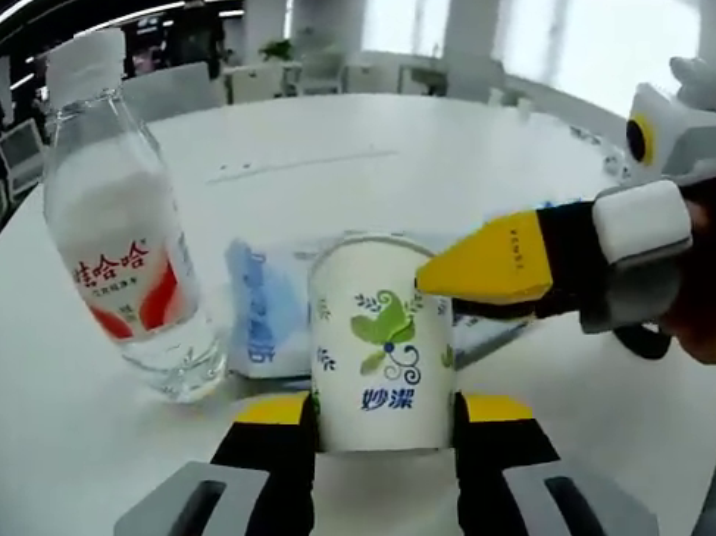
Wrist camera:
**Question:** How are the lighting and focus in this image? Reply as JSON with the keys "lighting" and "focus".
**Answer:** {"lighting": "bright, with overexposed windows in the background", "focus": "slightly soft overall, with a blurrier background"}

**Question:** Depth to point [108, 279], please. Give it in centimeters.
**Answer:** roughly 8.6 cm

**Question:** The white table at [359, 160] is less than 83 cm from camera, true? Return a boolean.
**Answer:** true

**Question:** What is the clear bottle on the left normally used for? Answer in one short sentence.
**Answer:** It is used to hold drinking water.

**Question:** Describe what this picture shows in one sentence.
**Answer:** A gripper with yellow-tipped fingers holds a white paper cup with a green leafy design over a white table, with a clear water bottle, a blue and white packet and another yellow-tipped gripper nearby.

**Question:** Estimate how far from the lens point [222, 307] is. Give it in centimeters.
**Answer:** roughly 20.7 cm

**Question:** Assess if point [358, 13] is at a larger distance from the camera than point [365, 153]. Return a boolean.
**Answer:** true

